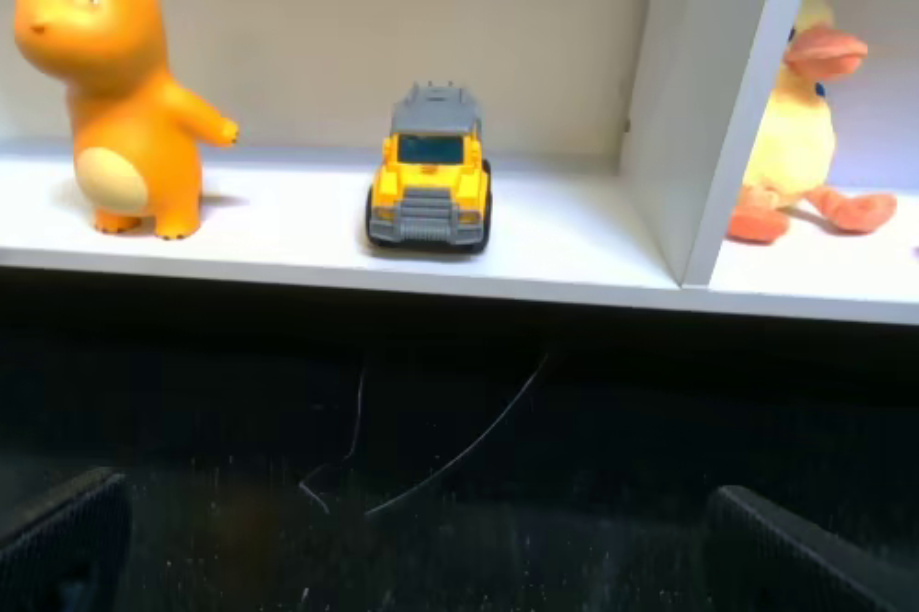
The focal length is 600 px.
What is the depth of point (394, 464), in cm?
31.0
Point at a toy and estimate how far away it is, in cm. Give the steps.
Position in the image: (427, 208)
Opposite edges: (382, 162), (488, 171)
Span in pixels = sqrt((488 - 382)^2 + (171 - 162)^2) = 106 px
Physical span: about 5.3 cm
Distance from the camera = focal length * physical span / span in pixels = 600 * 5.3 / 106 = 30.0 cm
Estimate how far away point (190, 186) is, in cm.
32.7
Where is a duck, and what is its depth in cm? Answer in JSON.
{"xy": [787, 173], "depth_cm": 31.8}
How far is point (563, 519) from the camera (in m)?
0.280
